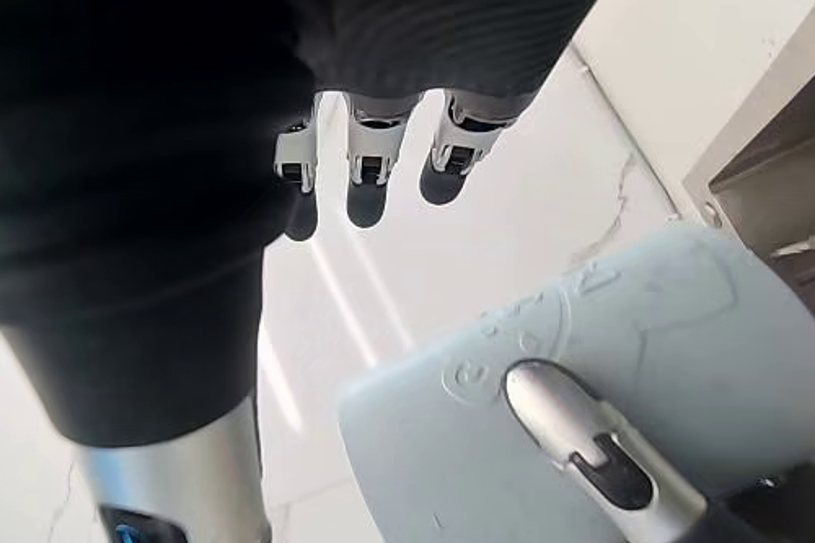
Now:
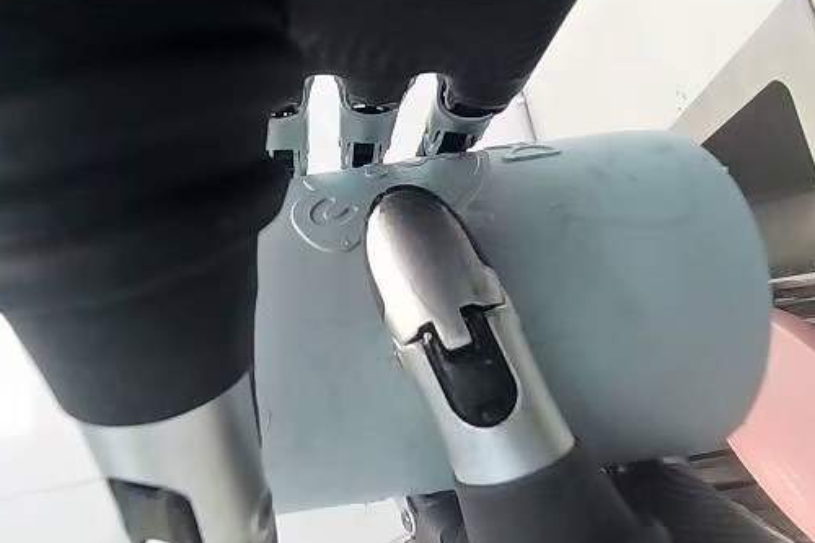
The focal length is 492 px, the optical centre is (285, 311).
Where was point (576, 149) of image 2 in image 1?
moved
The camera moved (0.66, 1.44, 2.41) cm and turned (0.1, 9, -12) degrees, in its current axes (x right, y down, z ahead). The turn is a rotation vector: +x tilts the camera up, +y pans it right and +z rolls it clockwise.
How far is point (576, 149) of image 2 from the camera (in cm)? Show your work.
Same point in image 1: it moved, so can't triangulate
Depth by eye ≈ 11.1 cm
